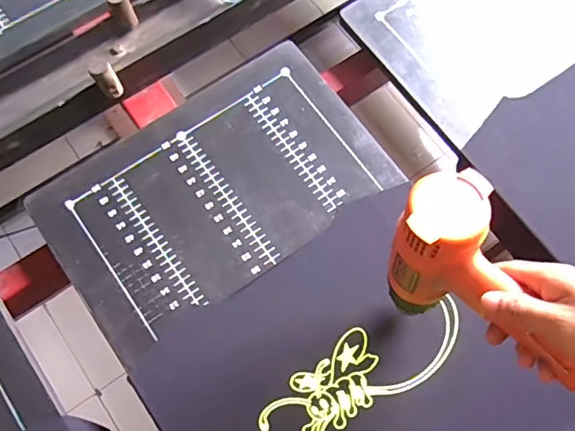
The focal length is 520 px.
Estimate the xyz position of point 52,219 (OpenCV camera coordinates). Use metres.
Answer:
(-0.281, 0.008, 0.647)

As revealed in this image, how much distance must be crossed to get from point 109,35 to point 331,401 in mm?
568

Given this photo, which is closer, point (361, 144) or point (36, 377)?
point (36, 377)

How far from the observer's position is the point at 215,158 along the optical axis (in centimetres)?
67.4

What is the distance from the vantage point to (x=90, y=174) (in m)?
0.677

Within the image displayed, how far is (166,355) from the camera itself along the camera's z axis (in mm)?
577

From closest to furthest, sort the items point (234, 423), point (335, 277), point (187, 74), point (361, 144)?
1. point (234, 423)
2. point (335, 277)
3. point (361, 144)
4. point (187, 74)

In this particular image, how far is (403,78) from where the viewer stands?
70.8 centimetres

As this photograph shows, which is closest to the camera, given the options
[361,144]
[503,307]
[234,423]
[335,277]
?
[503,307]

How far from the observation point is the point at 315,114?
690 mm

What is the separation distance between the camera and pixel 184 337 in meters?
0.585

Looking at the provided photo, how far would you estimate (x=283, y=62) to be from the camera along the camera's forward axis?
0.724m

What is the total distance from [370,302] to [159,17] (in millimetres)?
485

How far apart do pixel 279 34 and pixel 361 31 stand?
4.070ft

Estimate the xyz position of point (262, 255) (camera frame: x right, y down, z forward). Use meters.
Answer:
(-0.029, 0.050, 0.619)

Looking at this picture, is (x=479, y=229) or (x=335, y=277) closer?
(x=479, y=229)

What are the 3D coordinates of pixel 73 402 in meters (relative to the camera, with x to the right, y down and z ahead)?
(-0.564, 0.497, 1.361)

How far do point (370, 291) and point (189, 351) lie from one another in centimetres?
21.6

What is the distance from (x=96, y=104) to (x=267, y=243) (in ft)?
0.989

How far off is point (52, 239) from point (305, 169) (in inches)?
12.37

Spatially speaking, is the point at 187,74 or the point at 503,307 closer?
the point at 503,307

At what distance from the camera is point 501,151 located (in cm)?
65.9

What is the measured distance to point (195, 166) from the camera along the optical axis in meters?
0.669
